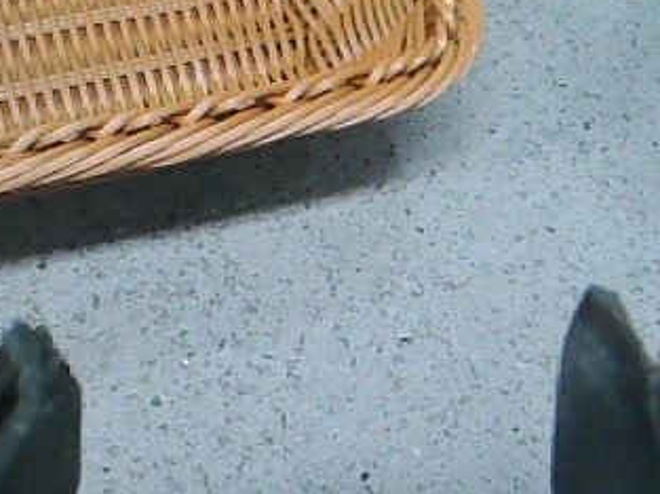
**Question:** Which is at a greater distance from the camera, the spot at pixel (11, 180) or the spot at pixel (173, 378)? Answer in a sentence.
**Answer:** The spot at pixel (173, 378) is farther.

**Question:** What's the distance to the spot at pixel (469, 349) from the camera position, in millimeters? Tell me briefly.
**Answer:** 300 millimetres from the camera.

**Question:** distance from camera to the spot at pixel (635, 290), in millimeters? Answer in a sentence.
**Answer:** The depth is 313 millimetres.

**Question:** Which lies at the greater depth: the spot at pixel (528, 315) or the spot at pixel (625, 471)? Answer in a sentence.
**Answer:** It's the spot at pixel (528, 315).

